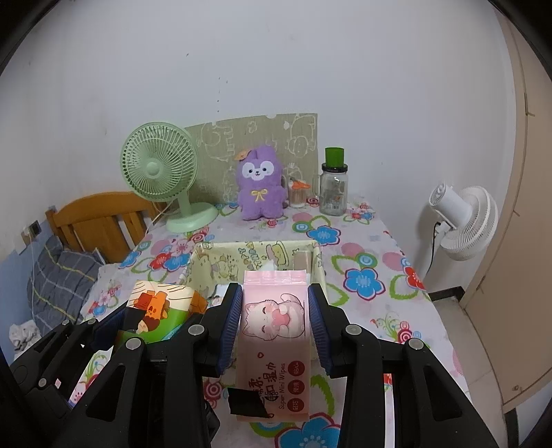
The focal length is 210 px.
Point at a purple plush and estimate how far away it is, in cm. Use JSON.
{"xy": [261, 195], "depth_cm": 56.3}
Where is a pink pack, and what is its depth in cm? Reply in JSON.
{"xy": [273, 366], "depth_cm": 9.7}
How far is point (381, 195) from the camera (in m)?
0.681
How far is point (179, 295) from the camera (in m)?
0.115
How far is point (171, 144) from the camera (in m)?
0.411
